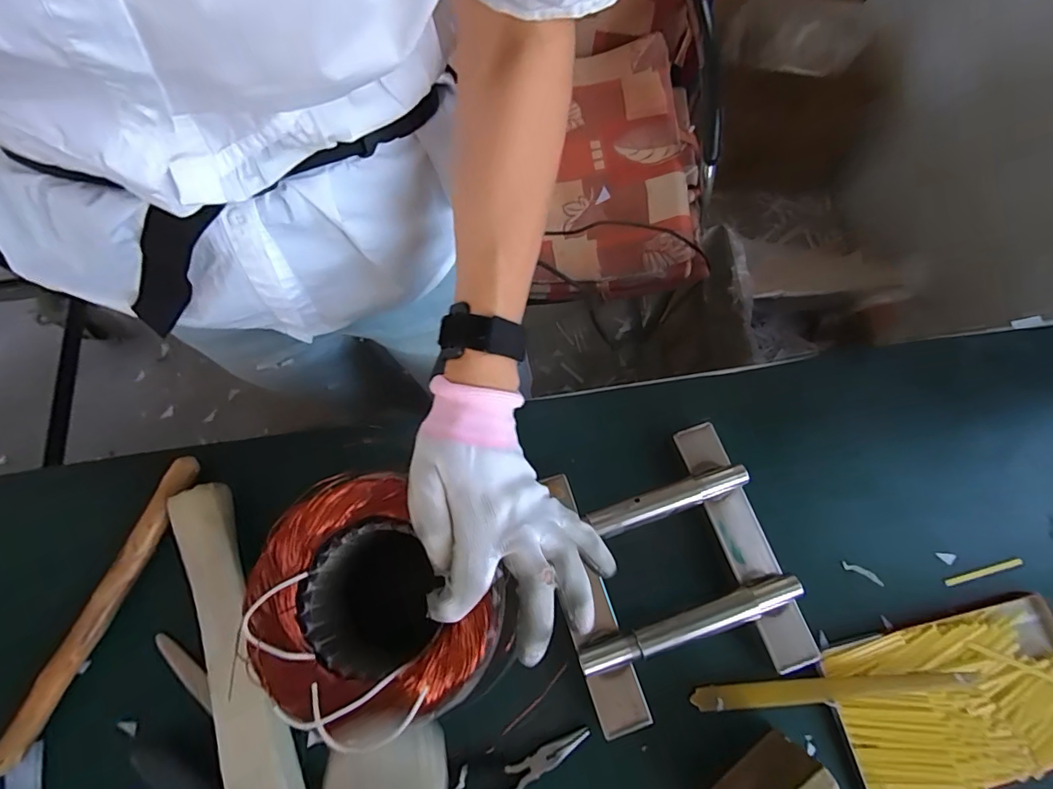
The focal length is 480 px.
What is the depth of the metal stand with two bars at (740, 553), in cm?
39.1
